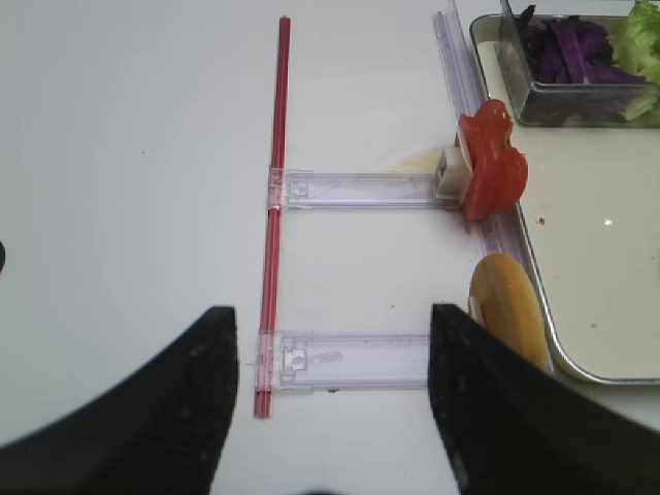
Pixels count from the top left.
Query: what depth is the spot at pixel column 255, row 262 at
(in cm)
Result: 37.2 centimetres
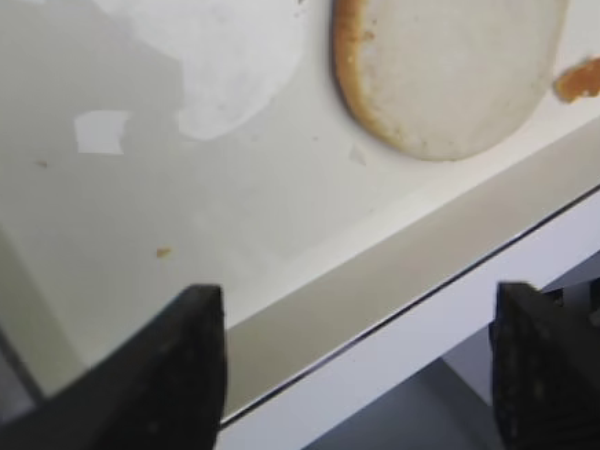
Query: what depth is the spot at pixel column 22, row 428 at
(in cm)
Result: 7.7 centimetres
